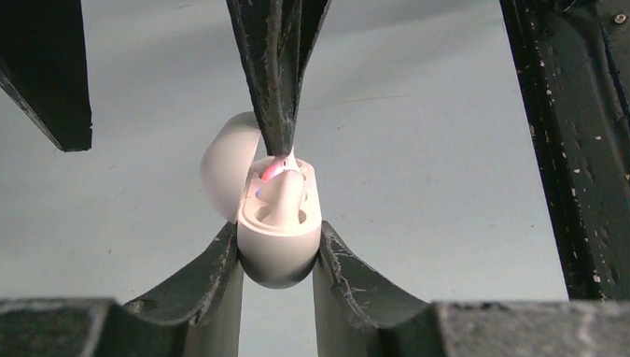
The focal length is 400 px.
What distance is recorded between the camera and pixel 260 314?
1.281 feet

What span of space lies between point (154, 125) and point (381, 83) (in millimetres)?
277

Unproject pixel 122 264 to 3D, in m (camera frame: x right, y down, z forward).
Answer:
(-0.216, 0.096, 0.434)

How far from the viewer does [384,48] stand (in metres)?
0.463

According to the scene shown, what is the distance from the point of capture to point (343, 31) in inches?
18.91

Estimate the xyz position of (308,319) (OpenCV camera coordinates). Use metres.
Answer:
(-0.007, 0.133, 0.381)

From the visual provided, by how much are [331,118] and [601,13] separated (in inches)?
11.39

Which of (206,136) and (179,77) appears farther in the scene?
(179,77)

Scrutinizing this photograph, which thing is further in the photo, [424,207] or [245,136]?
[424,207]

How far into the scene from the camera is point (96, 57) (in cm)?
54.3

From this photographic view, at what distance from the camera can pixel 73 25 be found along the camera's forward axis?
145 millimetres

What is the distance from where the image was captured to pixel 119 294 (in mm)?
422

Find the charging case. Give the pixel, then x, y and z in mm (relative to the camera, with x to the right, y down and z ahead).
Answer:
(281, 256), at (-9, 21, 107)

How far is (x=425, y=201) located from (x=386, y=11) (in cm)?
23.3

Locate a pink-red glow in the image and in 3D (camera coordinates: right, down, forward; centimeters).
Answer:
[271, 172], at (-1.3, -0.2, 11.4)

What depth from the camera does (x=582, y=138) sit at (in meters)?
0.390

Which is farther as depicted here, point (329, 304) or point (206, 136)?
point (206, 136)

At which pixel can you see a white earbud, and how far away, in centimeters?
(287, 204), 10.9 centimeters

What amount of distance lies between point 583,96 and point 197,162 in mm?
403

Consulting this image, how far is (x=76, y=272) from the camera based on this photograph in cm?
44.1
